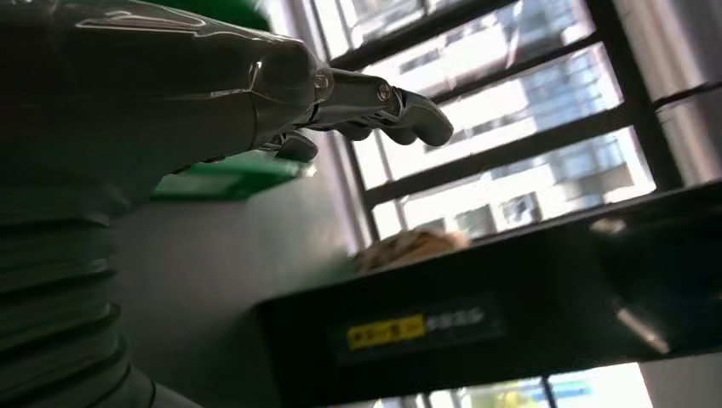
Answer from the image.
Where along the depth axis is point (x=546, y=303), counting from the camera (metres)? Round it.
Point (x=546, y=303) sits about 0.36 metres away.
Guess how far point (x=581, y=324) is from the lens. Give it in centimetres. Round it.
Roughly 35 centimetres from the viewpoint.
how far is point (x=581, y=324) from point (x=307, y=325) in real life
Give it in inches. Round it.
About 11 inches apart.
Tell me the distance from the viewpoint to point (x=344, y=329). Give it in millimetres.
Approximately 419 millimetres.
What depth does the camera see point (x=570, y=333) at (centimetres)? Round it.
35 centimetres or so.
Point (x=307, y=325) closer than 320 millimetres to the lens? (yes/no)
No
